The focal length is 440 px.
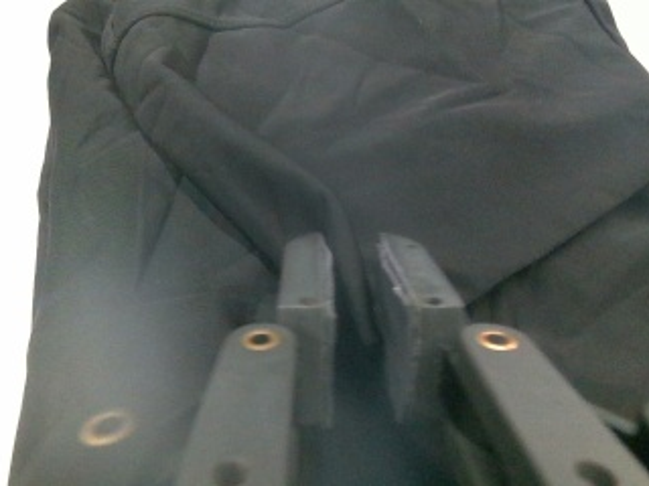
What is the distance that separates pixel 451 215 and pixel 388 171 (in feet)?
0.087

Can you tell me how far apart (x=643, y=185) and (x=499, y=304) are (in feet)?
0.198

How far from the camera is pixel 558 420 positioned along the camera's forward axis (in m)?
0.053

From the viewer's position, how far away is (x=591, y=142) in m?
0.139

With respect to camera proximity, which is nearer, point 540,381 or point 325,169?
point 540,381

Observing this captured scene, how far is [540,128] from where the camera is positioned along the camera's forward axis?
0.145 metres

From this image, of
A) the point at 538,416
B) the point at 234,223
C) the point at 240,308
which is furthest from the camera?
the point at 234,223

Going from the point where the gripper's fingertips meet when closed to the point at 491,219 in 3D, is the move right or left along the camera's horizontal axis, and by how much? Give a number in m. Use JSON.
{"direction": "right", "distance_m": 0.047}

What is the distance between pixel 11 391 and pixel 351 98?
0.470ft

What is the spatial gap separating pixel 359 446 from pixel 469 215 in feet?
0.269

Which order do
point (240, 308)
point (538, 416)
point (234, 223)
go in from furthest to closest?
point (234, 223)
point (240, 308)
point (538, 416)

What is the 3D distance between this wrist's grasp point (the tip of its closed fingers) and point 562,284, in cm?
6.2

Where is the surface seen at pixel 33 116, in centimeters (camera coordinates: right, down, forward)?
(-11.0, -4.8, 16.3)

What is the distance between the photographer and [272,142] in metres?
0.165

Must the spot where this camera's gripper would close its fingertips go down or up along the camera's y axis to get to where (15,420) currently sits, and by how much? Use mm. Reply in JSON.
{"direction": "down", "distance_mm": 35}

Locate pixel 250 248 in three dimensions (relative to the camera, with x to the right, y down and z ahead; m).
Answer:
(-0.024, 0.002, 0.145)

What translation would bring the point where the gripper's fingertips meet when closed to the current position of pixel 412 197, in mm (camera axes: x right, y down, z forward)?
(24, -22, 35)

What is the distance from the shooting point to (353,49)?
7.10 inches

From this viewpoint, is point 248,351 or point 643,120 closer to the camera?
point 248,351

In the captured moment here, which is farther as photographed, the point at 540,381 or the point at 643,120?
the point at 643,120

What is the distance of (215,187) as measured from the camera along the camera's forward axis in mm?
156

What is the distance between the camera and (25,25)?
19.3cm

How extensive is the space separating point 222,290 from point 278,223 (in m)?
0.033

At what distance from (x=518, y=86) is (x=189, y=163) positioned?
12.2 centimetres

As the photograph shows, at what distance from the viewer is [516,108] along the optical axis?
151 millimetres

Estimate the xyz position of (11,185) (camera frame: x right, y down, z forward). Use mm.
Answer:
(-106, -20, 145)

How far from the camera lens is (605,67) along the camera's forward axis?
0.504 ft
